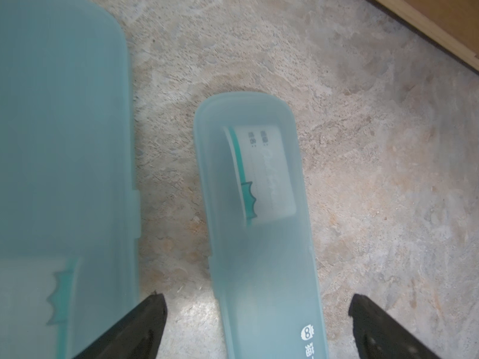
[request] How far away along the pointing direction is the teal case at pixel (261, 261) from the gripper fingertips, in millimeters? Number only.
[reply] 36
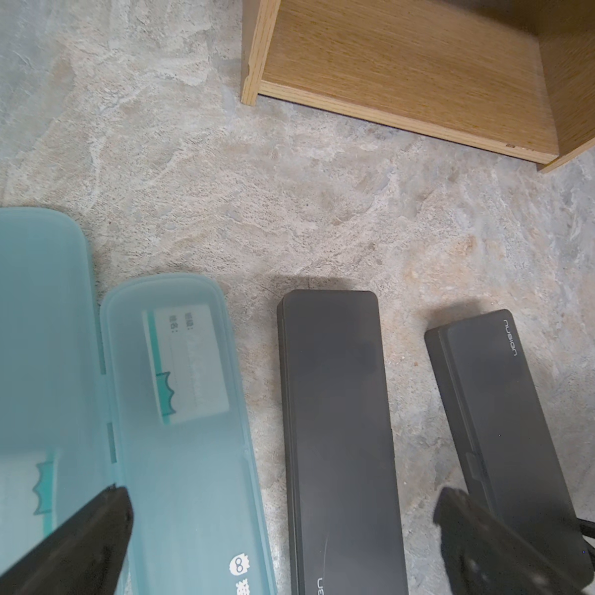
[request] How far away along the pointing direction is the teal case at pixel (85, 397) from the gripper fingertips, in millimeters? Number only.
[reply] 79
